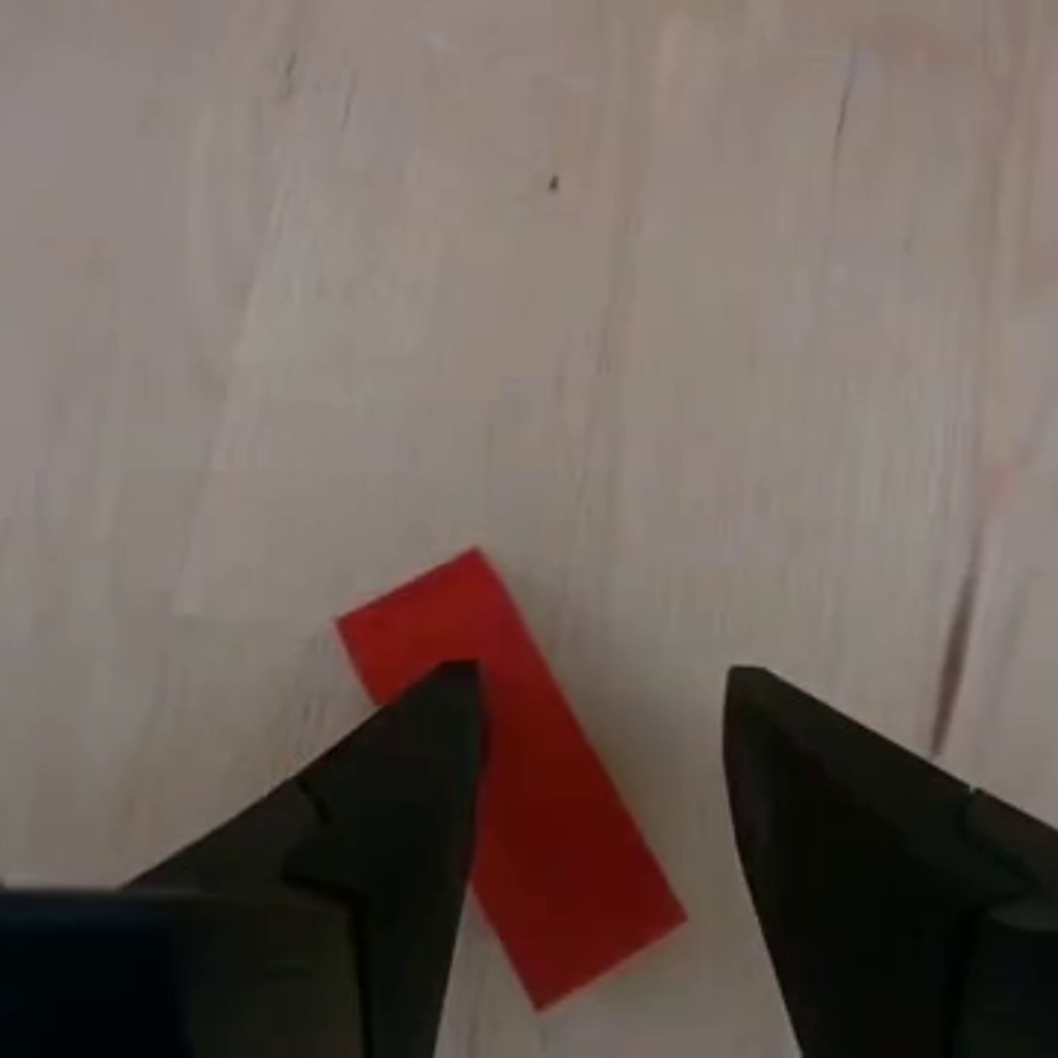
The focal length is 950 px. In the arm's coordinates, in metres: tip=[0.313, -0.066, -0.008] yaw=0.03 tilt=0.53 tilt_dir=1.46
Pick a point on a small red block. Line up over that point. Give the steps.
Small red block: at (515, 777)
Spot straight below the gripper: (595, 703)
Offset right in the picture ≈ -0.009 m
Offset up in the picture ≈ -0.009 m
Picture right, in the arm's axes = (cos(yaw), sin(yaw)) = (cos(0.03), sin(0.03)) = (1.000, 0.030)
Picture up, in the arm's axes = (-sin(yaw), cos(yaw)) = (-0.030, 1.000)
Move = offset right × picture right + offset up × picture up = -0.009 × (1.000, 0.030) + (-0.009) × (-0.030, 1.000) = (-0.009, -0.009) m
New position = tip + move = (0.313, -0.066) + (-0.009, -0.009) = (0.304, -0.075) m
Distance to move = √((-0.009)² + (-0.009)²) = 0.013 m
Lined up to begin with (within 0.02 m)? 0.013 < 0.02, so yes
